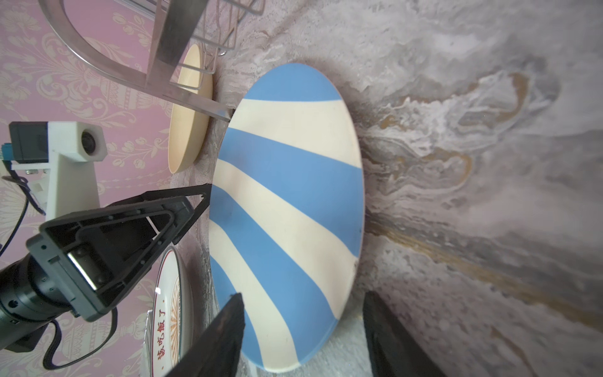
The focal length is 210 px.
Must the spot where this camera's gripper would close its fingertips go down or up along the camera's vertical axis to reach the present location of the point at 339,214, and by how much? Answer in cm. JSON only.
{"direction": "up", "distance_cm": 3.6}

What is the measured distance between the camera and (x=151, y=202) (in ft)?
0.505

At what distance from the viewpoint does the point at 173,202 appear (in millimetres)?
160

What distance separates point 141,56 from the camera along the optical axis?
531mm

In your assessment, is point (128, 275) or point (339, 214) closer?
point (339, 214)

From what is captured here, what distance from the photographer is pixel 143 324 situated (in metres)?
0.569

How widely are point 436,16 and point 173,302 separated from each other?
446mm

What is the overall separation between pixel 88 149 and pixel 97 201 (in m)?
0.049

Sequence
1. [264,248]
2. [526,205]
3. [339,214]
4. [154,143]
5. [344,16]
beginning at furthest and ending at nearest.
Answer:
[154,143], [264,248], [344,16], [339,214], [526,205]

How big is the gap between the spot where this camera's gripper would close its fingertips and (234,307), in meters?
0.028

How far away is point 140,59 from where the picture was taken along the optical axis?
1.738 ft

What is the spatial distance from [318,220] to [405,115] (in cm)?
6.6

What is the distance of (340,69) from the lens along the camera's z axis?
128 millimetres

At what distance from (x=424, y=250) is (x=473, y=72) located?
0.065 meters

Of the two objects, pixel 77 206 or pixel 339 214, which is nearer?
pixel 339 214

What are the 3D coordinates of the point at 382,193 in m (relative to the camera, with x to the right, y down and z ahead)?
(0.037, 0.004, 0.100)

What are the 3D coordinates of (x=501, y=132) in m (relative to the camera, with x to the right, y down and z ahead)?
(0.066, -0.016, 0.070)

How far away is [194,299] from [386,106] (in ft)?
1.049

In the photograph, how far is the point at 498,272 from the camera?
67mm

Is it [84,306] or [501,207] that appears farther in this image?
[84,306]

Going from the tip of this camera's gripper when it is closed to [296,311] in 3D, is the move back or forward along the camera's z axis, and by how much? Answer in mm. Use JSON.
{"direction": "forward", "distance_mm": 31}

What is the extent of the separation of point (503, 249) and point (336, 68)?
11.6 centimetres

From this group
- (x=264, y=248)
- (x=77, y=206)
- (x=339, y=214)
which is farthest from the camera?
(x=77, y=206)

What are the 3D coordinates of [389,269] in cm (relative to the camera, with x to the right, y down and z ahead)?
(3.8, 3.5, 9.3)

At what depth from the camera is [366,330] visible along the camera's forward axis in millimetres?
75

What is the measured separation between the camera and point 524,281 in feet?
0.206

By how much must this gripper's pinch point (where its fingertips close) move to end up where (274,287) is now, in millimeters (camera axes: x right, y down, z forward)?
(-18, 16, 52)
